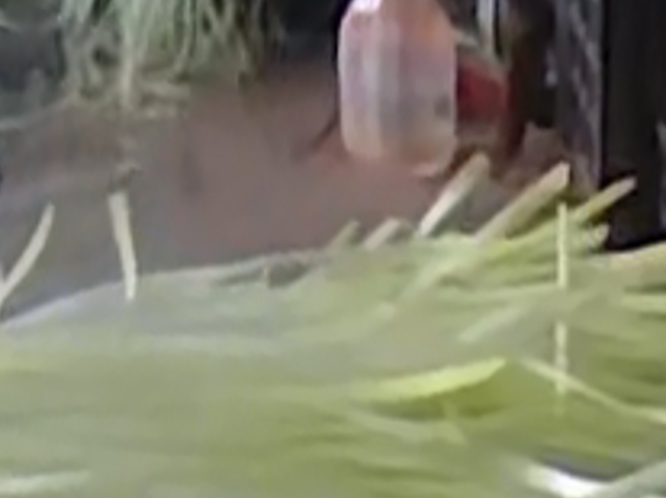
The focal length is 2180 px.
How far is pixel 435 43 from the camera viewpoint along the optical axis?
6.440 feet

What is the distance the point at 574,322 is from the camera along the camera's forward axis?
0.74 meters

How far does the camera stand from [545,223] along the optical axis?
82.3 cm

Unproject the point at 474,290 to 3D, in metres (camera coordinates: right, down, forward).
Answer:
(0.047, 0.014, 0.748)

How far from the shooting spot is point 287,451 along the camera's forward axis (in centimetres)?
67.6

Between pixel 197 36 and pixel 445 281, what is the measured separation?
5.248 ft

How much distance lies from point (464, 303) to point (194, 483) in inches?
4.76

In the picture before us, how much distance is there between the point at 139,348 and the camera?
2.338ft

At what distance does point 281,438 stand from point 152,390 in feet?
0.15

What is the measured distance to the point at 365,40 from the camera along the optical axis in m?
1.92

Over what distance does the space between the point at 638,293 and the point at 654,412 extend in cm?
10.2

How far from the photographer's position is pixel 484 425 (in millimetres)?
677

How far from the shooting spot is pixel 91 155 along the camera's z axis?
2.03m

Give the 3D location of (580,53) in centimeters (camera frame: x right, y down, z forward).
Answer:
(18.7, -14.9, 171.1)

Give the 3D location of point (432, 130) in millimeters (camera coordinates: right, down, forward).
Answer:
(86, -104, 1939)

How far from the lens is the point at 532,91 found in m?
2.17

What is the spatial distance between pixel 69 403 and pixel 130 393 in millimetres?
20
